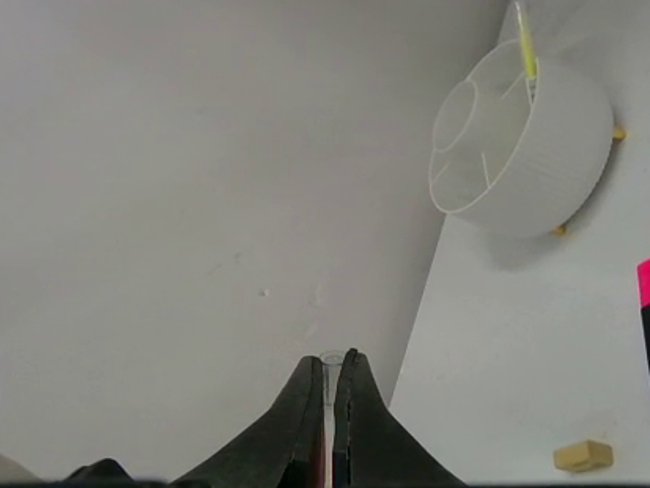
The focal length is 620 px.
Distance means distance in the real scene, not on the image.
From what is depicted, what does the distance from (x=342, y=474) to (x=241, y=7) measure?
691 millimetres

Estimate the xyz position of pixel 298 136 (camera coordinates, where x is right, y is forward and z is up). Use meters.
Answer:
(-0.029, 0.711, 0.120)

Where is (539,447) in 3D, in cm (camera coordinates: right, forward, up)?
(16.1, 45.0, -15.3)

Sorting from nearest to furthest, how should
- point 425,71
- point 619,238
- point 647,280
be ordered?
1. point 647,280
2. point 619,238
3. point 425,71

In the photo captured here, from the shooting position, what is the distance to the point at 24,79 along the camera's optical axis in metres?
0.641

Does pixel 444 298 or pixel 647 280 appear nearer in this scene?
pixel 647 280

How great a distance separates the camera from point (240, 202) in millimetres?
692

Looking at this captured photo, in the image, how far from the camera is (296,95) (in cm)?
71.1

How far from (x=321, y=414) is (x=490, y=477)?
44.4cm

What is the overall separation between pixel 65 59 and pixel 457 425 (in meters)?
0.529

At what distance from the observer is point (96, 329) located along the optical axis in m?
0.651

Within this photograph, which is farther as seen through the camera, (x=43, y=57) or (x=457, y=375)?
(x=43, y=57)

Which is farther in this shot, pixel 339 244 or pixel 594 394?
pixel 339 244

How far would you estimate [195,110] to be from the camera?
68.2 cm

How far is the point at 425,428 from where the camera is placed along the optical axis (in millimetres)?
606

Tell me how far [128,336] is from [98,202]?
0.142 m

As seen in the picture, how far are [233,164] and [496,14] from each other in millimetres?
379

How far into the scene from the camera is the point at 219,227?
68.6cm

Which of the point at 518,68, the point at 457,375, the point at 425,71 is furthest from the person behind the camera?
the point at 425,71

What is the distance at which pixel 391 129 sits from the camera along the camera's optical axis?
738 millimetres

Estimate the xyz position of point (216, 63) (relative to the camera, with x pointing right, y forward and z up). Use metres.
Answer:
(-0.116, 0.690, 0.193)

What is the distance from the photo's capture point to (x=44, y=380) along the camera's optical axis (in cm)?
63.6

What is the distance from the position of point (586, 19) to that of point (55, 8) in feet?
1.704
